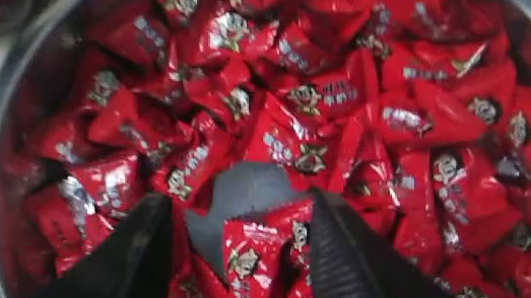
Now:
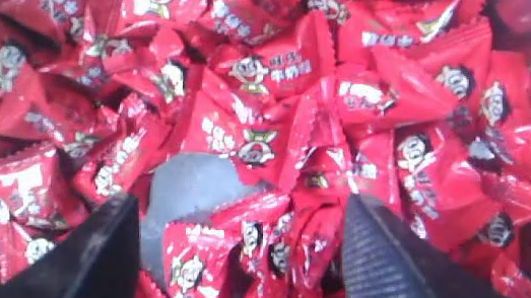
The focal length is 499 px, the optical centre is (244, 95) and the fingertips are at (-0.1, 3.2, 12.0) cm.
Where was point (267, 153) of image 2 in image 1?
[319, 164]
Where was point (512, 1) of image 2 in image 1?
out of view
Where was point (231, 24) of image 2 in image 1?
[293, 59]
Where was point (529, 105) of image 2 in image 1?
out of view
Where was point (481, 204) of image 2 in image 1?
[507, 214]
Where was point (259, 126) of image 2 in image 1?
[313, 141]
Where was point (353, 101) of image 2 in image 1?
[395, 124]
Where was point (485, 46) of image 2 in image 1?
[511, 82]
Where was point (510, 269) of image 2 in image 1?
out of view
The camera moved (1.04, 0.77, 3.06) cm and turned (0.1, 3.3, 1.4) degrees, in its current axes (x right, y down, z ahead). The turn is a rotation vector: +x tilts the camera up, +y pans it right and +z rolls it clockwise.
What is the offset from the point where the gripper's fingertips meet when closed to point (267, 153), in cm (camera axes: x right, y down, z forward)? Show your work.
Match in image 1: (319, 164)
Lens distortion: small
Without the rotation = (319, 164) rotated by (-0.1, -3.3, -1.4) degrees = (292, 163)
Parallax in x = 292 − 267 = 25 px
Pixels from centre = 292 − 244 = 48 px
Depth = (focal length × move right − pixels from centre × move ahead) ÷ parallax = (499 × 1.04 − 48 × 3.06) ÷ 25 = (518.96 − 146.88) ÷ 25 = 372.08 ÷ 25 = 14.9 cm
Right of the camera = (x − centre x) × depth ÷ focal length = (267 − 244) × 14.9 ÷ 499 = 0.7 cm
Down from the camera = (y − centre y) × depth ÷ focal length = (153 − 95) × 14.9 ÷ 499 = 1.7 cm
From the fingertips = (right, down, depth) − fingertips = (0.7, 1.7, 14.9) − (-0.1, 3.2, 12.0) = (0.8, -1.5, 2.9) cm
Is that point where the fingertips would close? no
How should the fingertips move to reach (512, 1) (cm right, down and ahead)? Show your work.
Match in image 1: out of view, so can't triangulate
Estimated depth ≈ 13.4 cm
Right of the camera = (x − centre x) × depth ÷ focal length = (512 − 244) × 13.4 ÷ 499 = 7.2 cm
Down from the camera = (y − centre y) × depth ÷ focal length = (1 − 95) × 13.4 ÷ 499 = -2.5 cm
From the fingertips = (right, down, depth) − fingertips = (7.2, -2.5, 13.4) − (-0.1, 3.2, 12.0) = (7.3, -5.7, 1.4) cm
Is that point where the fingertips would close? no
